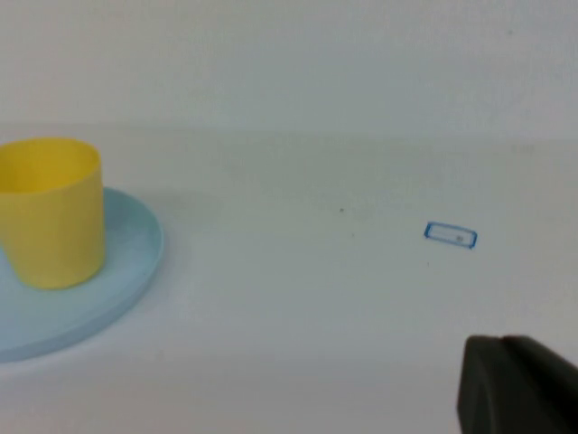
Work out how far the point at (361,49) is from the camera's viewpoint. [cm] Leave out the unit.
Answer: 52.3
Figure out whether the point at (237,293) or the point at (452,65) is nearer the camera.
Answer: point at (237,293)
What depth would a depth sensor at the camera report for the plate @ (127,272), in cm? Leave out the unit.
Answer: 35.5
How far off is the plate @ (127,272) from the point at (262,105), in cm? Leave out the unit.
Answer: 26.6
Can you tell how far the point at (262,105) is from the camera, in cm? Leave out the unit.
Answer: 55.8
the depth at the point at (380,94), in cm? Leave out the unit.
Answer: 54.5
